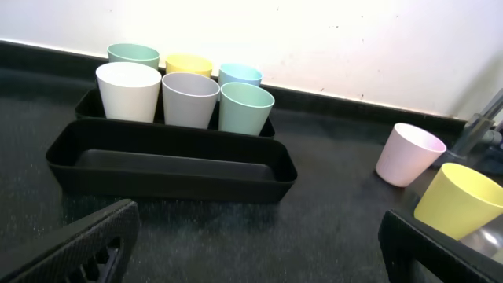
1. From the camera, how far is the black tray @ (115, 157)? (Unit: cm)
31.5cm
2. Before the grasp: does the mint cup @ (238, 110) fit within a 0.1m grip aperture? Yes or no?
Yes
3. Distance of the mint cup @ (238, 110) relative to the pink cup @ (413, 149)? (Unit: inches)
10.2in
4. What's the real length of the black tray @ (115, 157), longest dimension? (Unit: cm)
26.5cm
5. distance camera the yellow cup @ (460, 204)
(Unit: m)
0.295m
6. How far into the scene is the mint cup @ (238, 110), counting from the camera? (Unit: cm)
33.0cm
